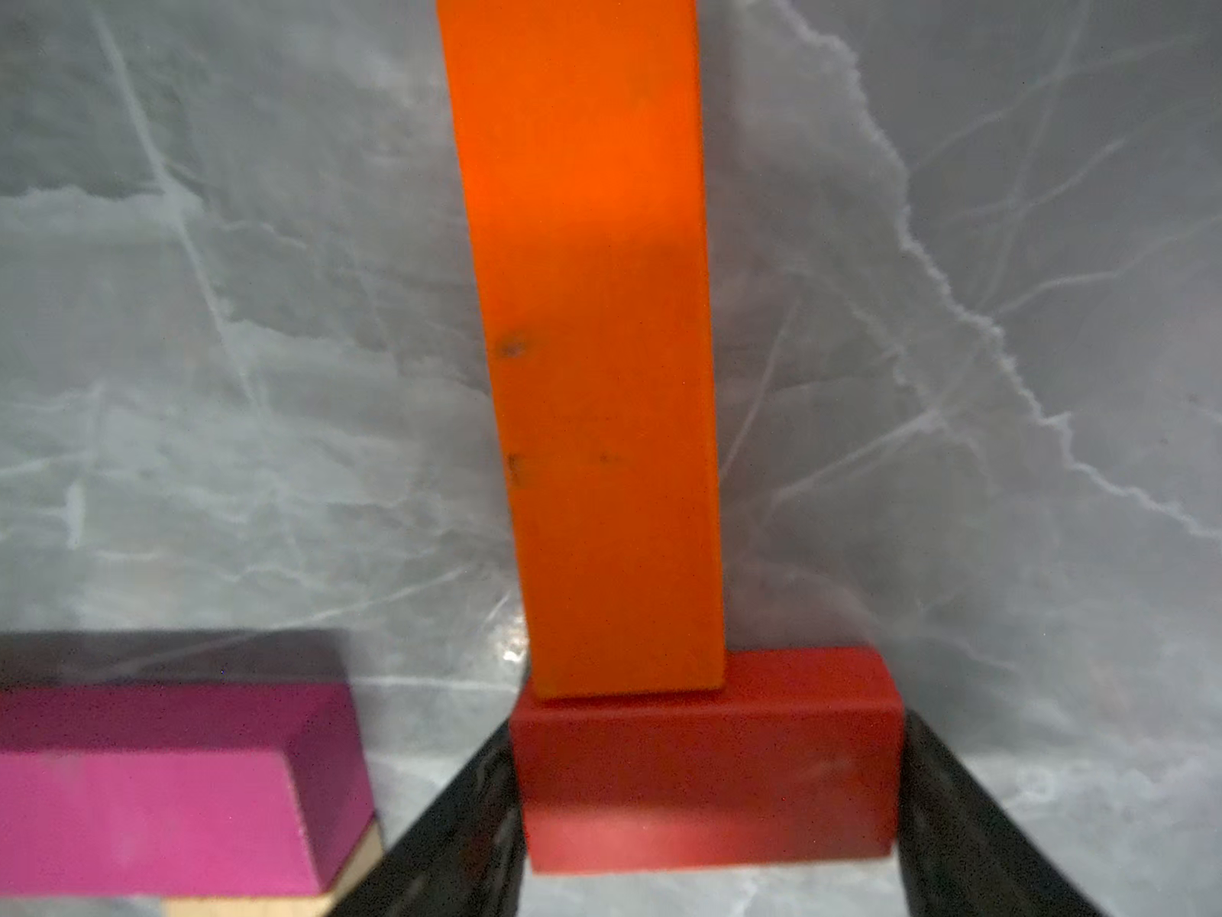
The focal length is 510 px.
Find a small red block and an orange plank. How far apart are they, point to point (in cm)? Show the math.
Small red block: at (705, 762), depth: about 8.0 cm
Orange plank: at (598, 357), depth: about 6.6 cm
Offset in the image plane: about 5.8 cm
Depth offset = 8.0 - 6.6 = 1.4 cm
Straight-line distance = sqrt(offset in the image plane^2 + depth offset^2) = sqrt(5.8^2 + 1.4^2) = 6.0 cm
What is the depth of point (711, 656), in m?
0.076
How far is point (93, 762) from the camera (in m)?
0.081
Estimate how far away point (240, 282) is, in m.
0.078
